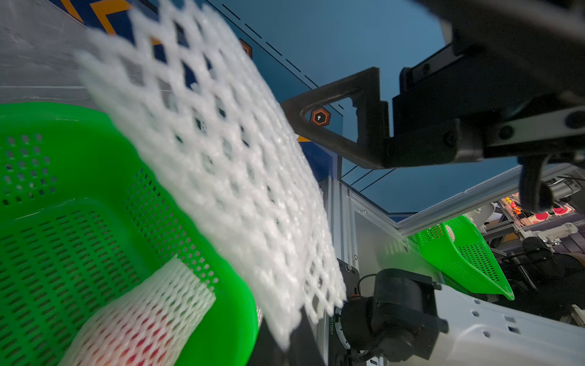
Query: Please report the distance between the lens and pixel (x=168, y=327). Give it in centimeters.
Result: It's about 15.7 cm away.
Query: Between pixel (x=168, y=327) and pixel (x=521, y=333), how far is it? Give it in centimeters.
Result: Around 33.3 cm, point to point.
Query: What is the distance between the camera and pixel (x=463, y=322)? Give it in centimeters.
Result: Close to 22.0 cm.
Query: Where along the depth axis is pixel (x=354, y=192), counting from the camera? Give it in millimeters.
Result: It's 577 mm away.
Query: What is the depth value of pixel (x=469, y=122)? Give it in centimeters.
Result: 10.7 cm.
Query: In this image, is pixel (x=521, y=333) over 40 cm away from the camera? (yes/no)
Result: no
